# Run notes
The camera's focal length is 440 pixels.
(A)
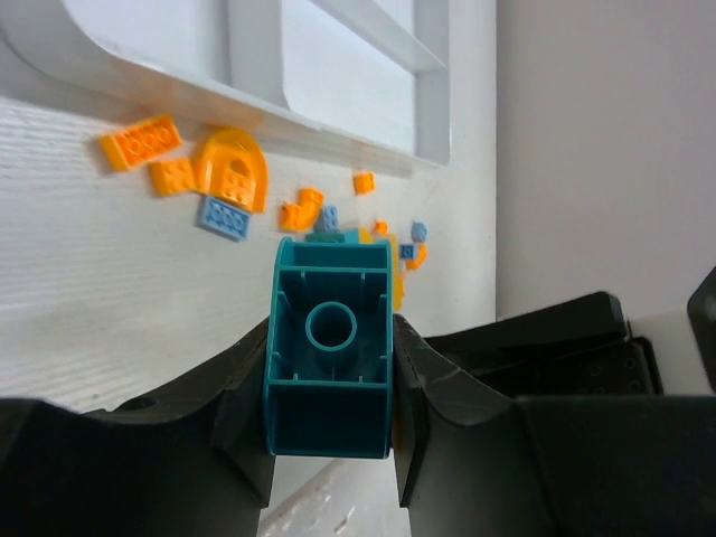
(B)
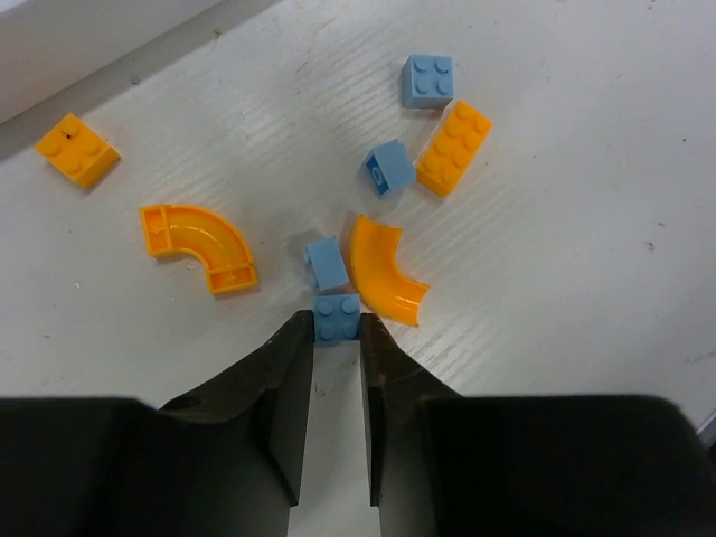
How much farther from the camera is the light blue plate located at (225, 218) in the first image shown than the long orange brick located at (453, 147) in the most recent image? 0.080m.
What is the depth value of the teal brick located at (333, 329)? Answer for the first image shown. About 0.135m.
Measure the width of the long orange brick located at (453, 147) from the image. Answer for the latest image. About 0.016m.
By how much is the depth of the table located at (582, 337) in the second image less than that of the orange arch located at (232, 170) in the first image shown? 0.063m.
